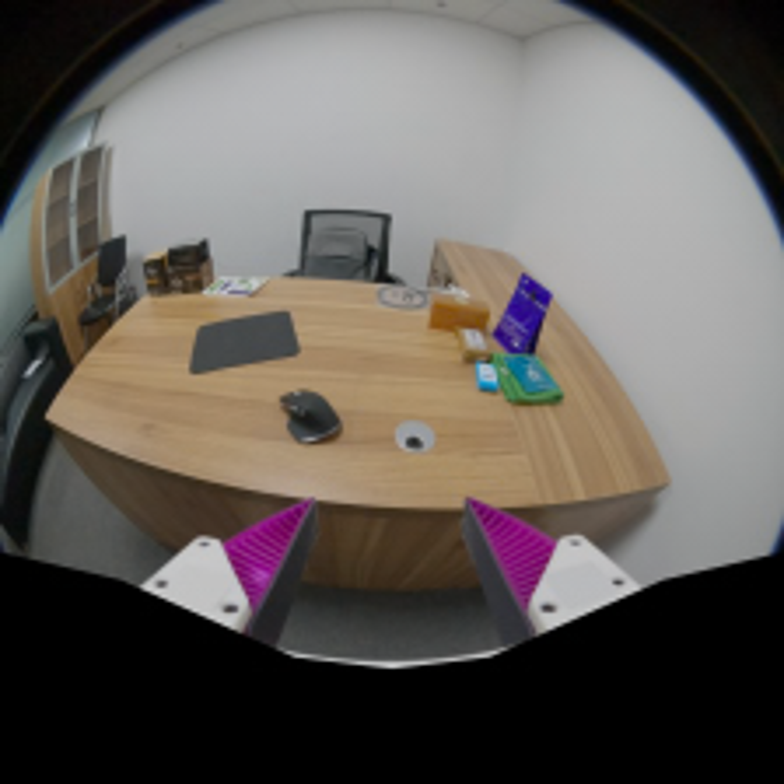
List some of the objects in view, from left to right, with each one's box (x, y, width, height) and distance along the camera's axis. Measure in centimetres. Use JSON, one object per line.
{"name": "small brown box", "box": [144, 252, 24, 46], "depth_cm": 71.9}
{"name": "small brown box", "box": [168, 259, 46, 35], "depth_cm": 77.7}
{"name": "black mouse pad", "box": [189, 312, 112, 62], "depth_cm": 66.2}
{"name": "paper booklet", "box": [203, 276, 67, 22], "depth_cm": 87.1}
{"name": "black computer mouse", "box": [280, 388, 63, 56], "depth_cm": 48.7}
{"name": "black office chair", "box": [287, 210, 115, 74], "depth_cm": 123.3}
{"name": "small brown box", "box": [427, 294, 63, 35], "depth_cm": 75.3}
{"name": "small brown box", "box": [455, 329, 39, 35], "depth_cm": 70.0}
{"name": "small blue box", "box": [476, 364, 24, 28], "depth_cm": 63.4}
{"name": "purple package", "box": [494, 273, 59, 81], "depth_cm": 72.1}
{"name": "green packet", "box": [494, 354, 70, 52], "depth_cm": 61.5}

